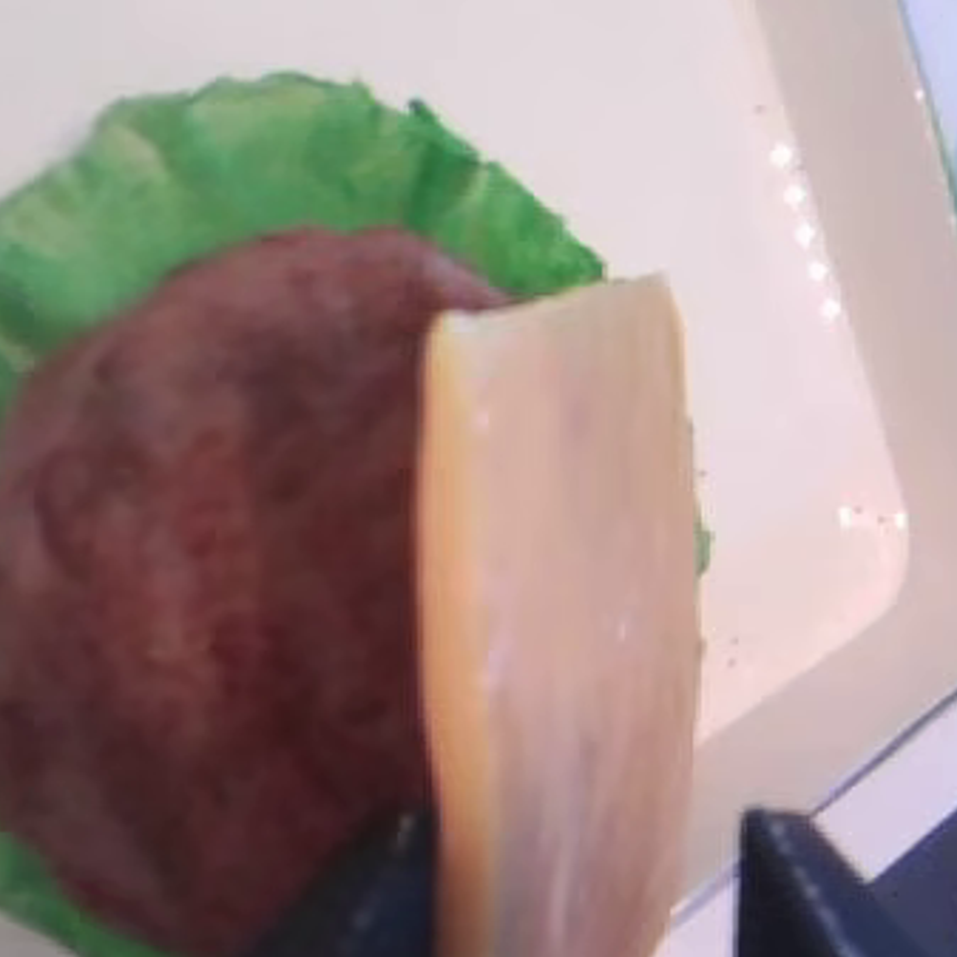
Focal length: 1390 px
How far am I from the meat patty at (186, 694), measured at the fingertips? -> approx. 49 mm
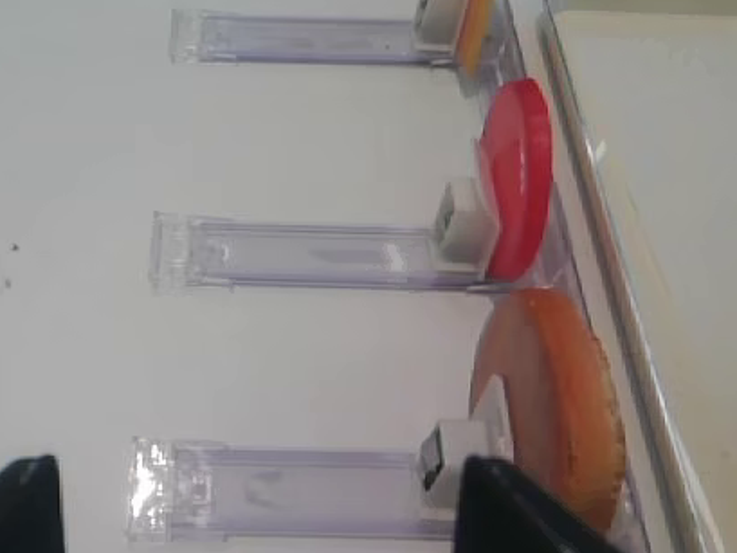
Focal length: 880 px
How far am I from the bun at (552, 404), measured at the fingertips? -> approx. 160 mm
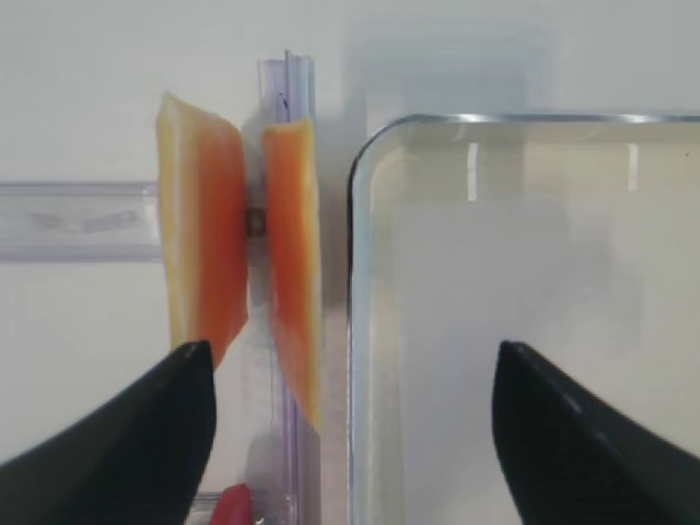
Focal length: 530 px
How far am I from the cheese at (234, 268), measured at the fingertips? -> approx. 93 mm
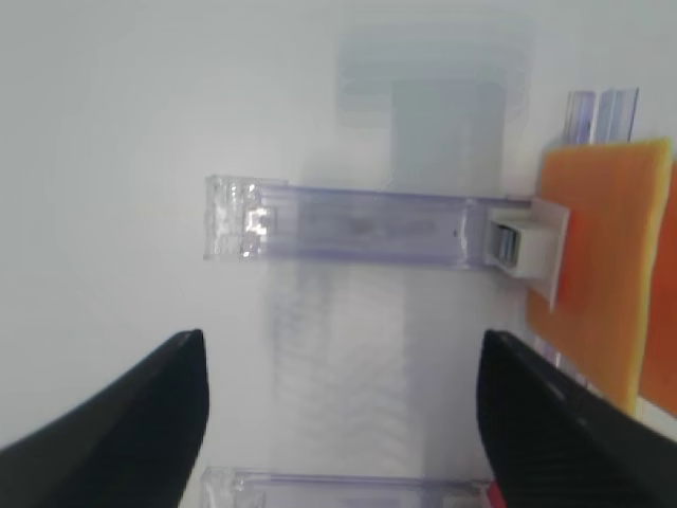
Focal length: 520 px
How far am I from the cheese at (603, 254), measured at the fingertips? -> approx. 106 mm
